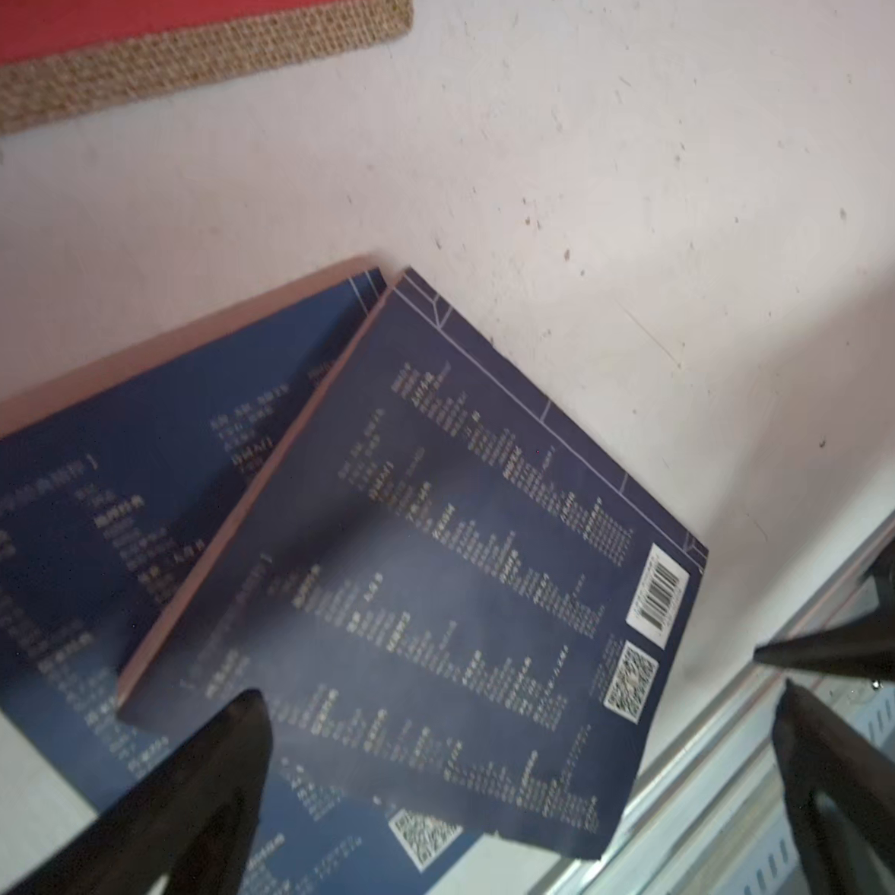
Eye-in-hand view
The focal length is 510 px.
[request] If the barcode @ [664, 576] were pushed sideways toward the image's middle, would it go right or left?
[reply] left
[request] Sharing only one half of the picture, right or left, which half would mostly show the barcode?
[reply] right
